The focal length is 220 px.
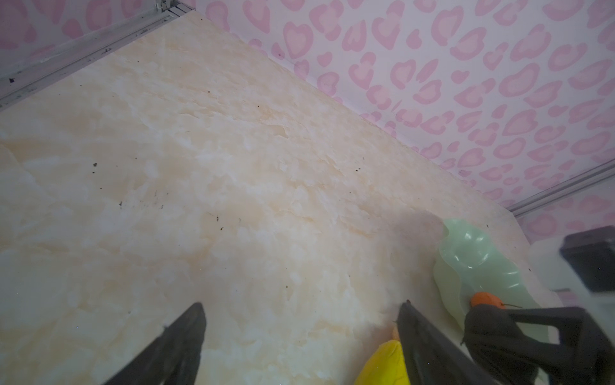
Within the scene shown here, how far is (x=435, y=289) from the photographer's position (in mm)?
372

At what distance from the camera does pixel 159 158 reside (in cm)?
26.7

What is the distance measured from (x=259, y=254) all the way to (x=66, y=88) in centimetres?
29.9

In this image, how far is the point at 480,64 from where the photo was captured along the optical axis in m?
0.50

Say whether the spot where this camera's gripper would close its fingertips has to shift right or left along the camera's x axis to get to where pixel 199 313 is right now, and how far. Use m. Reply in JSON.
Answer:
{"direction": "left", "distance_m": 0.041}

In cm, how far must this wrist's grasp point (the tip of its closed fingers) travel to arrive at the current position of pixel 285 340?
16.6

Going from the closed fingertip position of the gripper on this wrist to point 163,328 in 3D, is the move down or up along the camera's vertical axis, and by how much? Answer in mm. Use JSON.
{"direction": "down", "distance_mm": 62}

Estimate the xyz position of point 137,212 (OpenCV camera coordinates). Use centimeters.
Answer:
(-17.2, 2.1, 22.6)

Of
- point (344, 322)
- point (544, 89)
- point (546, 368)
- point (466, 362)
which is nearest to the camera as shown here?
point (466, 362)

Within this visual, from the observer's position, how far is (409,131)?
64.0 centimetres

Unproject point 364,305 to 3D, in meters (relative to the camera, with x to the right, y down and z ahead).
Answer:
(0.085, 0.144, 0.292)

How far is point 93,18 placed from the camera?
36.6 centimetres

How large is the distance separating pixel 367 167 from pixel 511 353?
338 millimetres

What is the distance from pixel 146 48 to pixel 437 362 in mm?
490

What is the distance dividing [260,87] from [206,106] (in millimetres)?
138

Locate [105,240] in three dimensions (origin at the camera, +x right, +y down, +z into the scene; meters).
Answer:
(-0.184, 0.043, 0.203)

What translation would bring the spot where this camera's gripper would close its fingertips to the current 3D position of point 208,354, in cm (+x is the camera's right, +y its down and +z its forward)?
(-8.2, 8.6, 10.0)

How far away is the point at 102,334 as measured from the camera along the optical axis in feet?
0.56

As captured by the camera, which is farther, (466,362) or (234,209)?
(234,209)

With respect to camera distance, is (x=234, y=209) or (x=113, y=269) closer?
(x=113, y=269)

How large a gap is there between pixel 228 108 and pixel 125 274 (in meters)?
0.27

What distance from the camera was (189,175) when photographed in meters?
0.27

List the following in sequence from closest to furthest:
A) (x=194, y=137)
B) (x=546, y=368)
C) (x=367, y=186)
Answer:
(x=546, y=368), (x=194, y=137), (x=367, y=186)

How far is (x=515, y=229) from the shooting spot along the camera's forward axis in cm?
68.1

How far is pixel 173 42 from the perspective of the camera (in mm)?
391

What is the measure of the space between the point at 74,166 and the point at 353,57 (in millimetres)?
553

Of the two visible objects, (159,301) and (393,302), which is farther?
(393,302)
